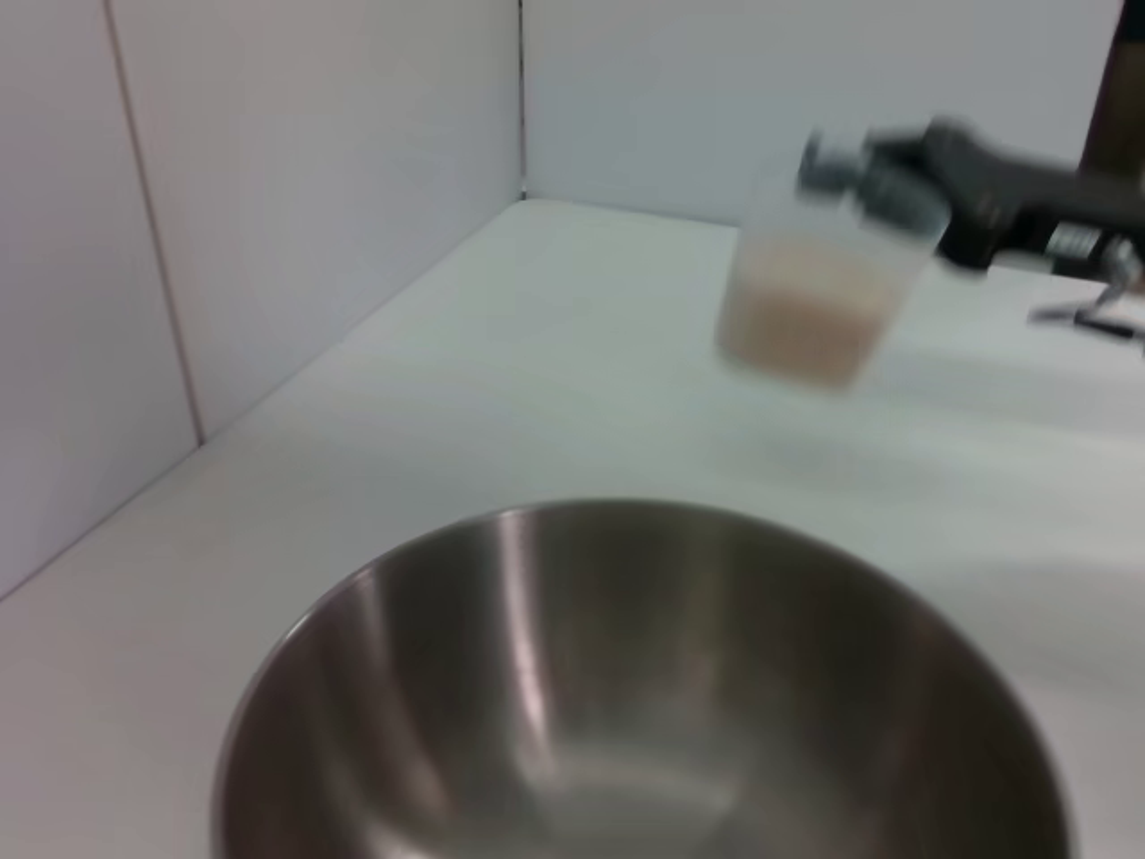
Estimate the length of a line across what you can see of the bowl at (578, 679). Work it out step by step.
Real size ≈ 21.1 cm
Edges: (253, 680), (1000, 680)
Size in the image = 1000 − 253 = 747 px
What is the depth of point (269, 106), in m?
0.553
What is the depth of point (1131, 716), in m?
0.416
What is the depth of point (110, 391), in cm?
50.1
